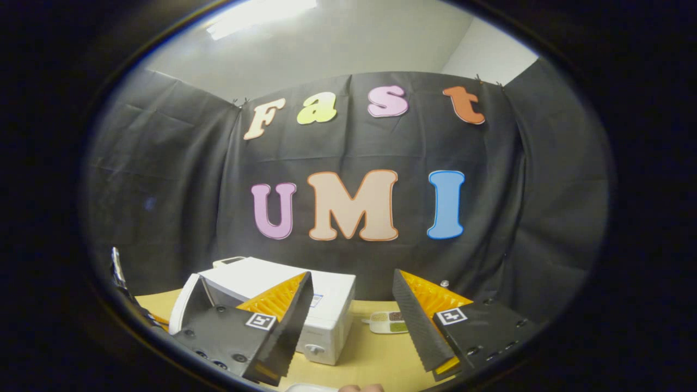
<question>Straight-line distance, the spot at (348, 303) to the spot at (494, 170) (m)? Just the number.</question>
<answer>0.812</answer>
<question>Straight-line distance, the spot at (370, 155) to the spot at (242, 95) (m)? Just the number.</question>
<answer>1.233</answer>
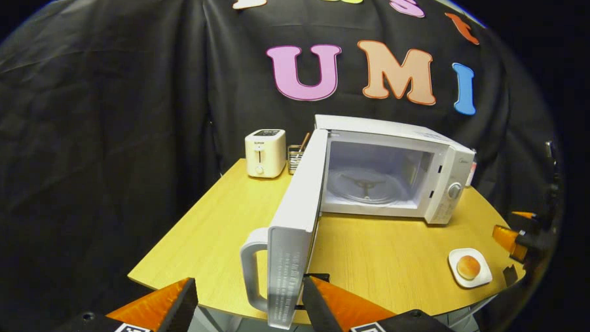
<question>Straight-line distance, the spot at (369, 257) to the spot at (234, 241) (m)? Just the number.</question>
<answer>0.310</answer>
<question>Straight-line distance, the spot at (401, 78) to the spot at (403, 78) (m)? Just the number.</question>
<answer>0.010</answer>
